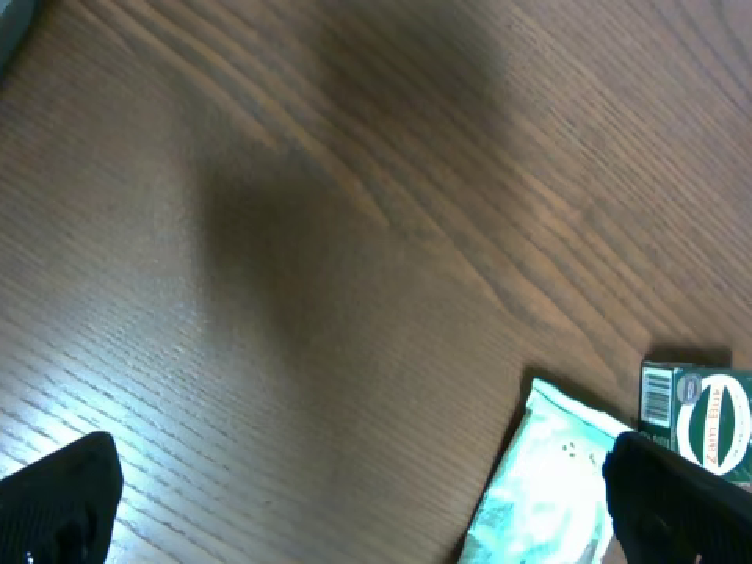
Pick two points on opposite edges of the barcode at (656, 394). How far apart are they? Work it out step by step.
Real size ≈ 2.9 cm
Edges: (655, 423), (657, 370)
Apparent size = sqrt((657 - 655)^2 + (423 - 370)^2) = 53 px
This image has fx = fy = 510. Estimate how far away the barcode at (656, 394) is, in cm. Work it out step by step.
Depth = focal length * real size / apparent size = 510 * 2.9 / 53 = 27.9 cm
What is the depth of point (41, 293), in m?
0.206
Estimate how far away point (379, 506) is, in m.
0.246
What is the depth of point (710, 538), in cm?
6.5
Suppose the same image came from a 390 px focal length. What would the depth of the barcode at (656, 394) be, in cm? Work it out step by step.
Depth = focal length * real size / apparent size = 390 * 2.9 / 53 = 21.3 cm
